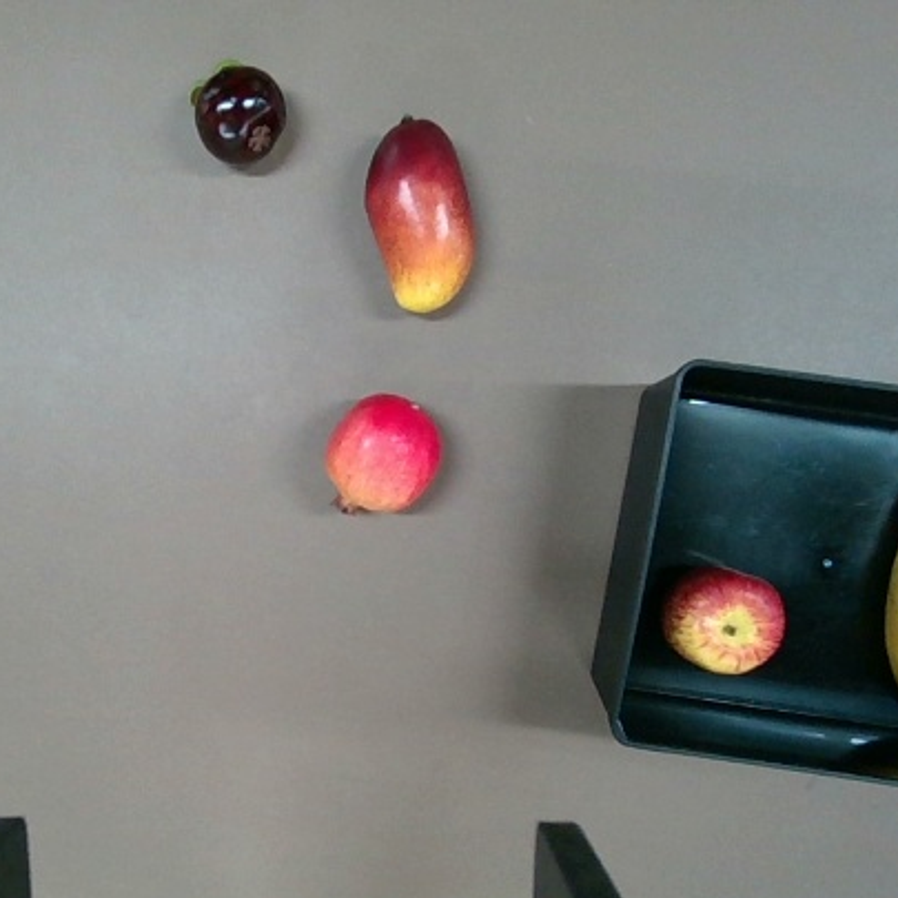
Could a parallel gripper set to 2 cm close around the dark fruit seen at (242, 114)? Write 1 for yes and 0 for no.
0
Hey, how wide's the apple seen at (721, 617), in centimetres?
The apple seen at (721, 617): about 7.8 cm.
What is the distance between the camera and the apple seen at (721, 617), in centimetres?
About 55.8 cm.
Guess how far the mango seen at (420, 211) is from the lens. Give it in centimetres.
I'd say 54.7 cm.
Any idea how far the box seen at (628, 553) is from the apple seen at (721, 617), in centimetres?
Around 7.2 cm.
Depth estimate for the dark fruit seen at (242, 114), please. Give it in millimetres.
Close to 553 mm.
